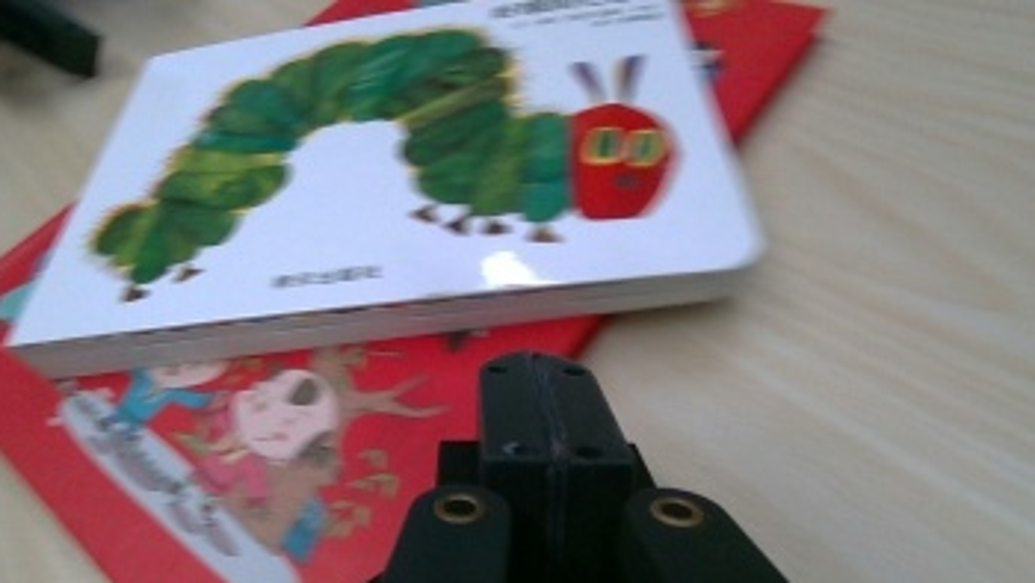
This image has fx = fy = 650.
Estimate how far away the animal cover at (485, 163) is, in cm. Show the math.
Actual span ≈ 17.8 cm
Opposite edges: (71, 214), (723, 134)
Span in the image = √((723 − 71)² + (214 − 134)²) = 657 px
Depth = focal length × actual span / span in the image = 650 × 17.8 / 657 = 17.6 cm
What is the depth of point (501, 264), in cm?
14.5
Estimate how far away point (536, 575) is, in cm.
7.6
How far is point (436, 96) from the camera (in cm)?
18.5
